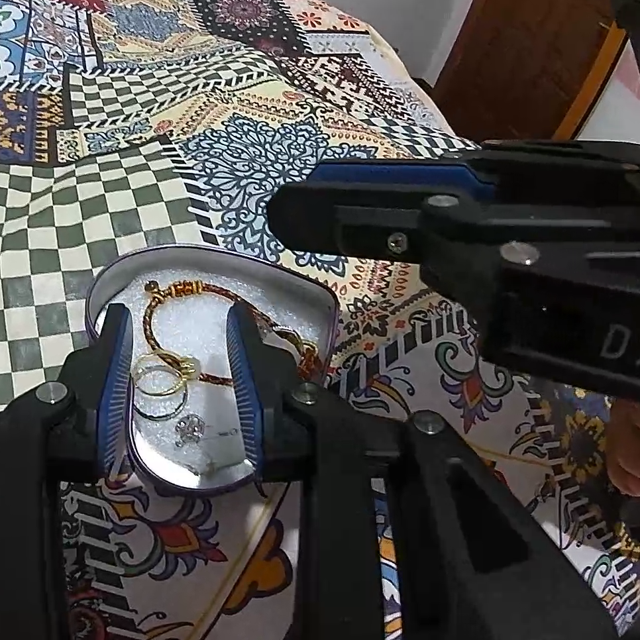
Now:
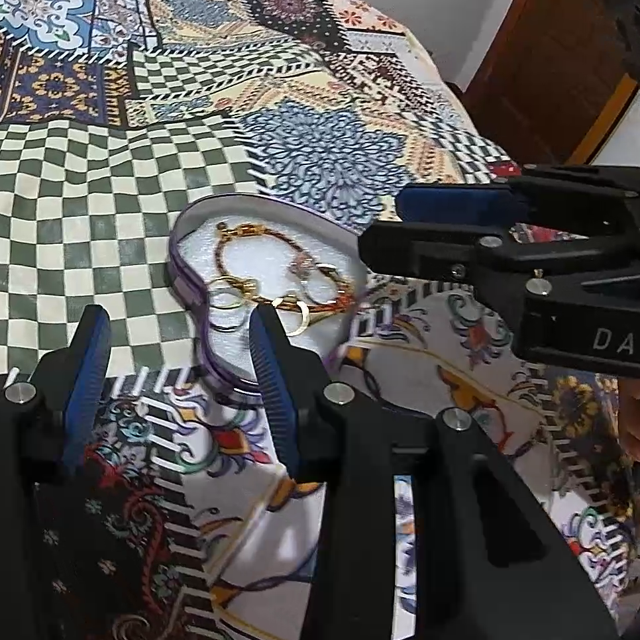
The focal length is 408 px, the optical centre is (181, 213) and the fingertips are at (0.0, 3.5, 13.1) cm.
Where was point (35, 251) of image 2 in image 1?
out of view
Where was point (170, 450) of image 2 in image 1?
[106, 551]
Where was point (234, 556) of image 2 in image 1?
out of view
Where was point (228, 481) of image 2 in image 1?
[175, 584]
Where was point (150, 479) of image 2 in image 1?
[85, 582]
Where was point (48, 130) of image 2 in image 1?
out of view
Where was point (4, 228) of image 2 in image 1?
out of view
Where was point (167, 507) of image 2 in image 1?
[107, 610]
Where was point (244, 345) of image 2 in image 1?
[182, 435]
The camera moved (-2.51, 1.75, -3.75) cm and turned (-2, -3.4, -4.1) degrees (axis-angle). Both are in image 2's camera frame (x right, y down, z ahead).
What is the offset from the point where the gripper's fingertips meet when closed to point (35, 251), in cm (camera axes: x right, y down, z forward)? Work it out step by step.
Same point in image 1: out of view, so can't triangulate
Depth ≈ 20.6 cm
Right of the camera ≈ -7.8 cm
Down from the camera ≈ 2.0 cm
From the fingertips = (right, down, depth) − fingertips = (-7.8, 2.0, 20.6) − (0.0, 3.5, 13.1) = (-7.8, -1.5, 7.5) cm
Between the fingers? no
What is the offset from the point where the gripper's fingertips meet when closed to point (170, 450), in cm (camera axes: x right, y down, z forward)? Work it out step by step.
Same point in image 1: (106, 551)
Lens distortion: too large to triangulate
Depth ≈ 15.4 cm
Right of the camera ≈ -0.5 cm
Down from the camera ≈ 10.2 cm
From the fingertips = (right, down, depth) − fingertips = (-0.5, 10.2, 15.4) − (0.0, 3.5, 13.1) = (-0.5, 6.7, 2.3) cm
Between the fingers? no
